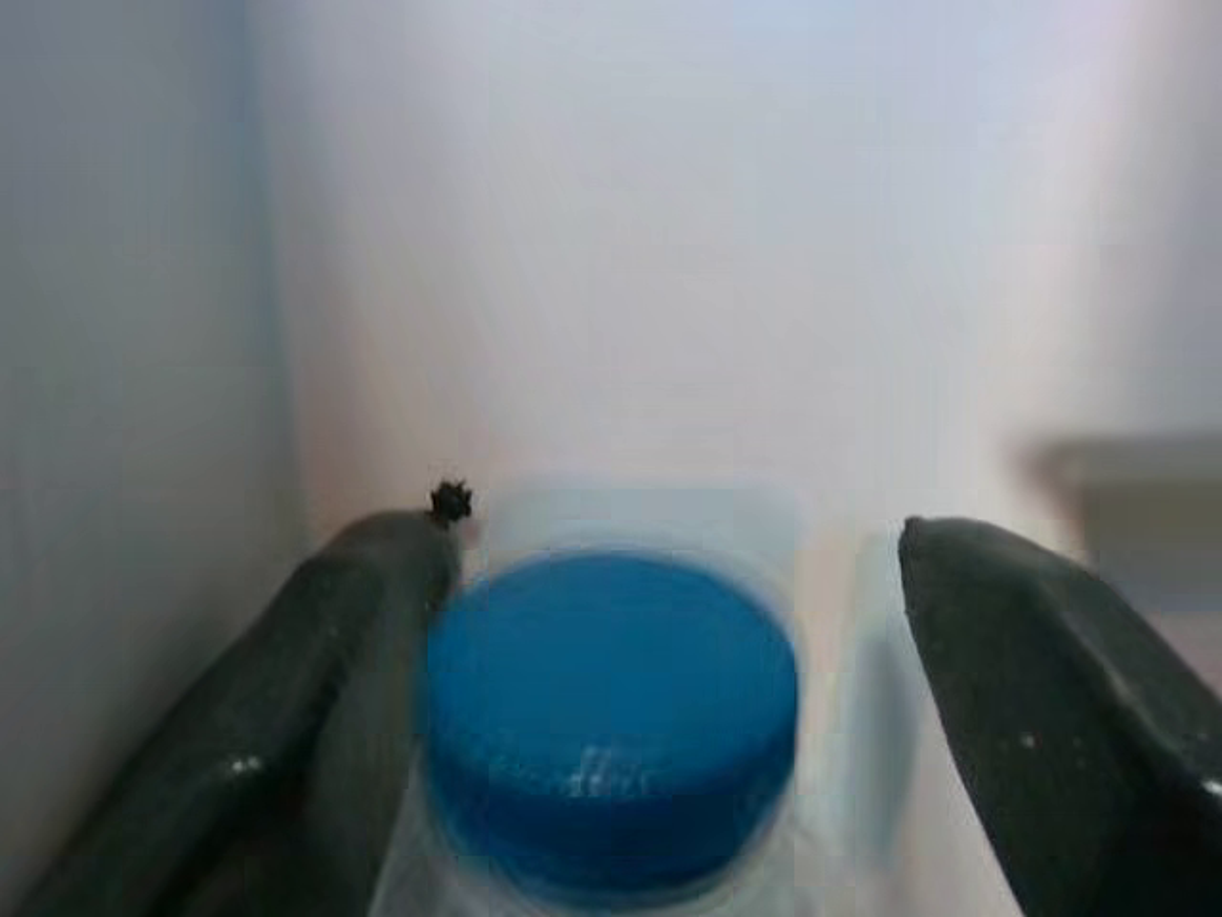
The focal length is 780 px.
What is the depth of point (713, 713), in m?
0.06
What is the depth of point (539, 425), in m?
0.11
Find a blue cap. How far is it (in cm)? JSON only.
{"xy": [613, 692], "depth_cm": 6.4}
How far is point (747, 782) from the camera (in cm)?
6.1
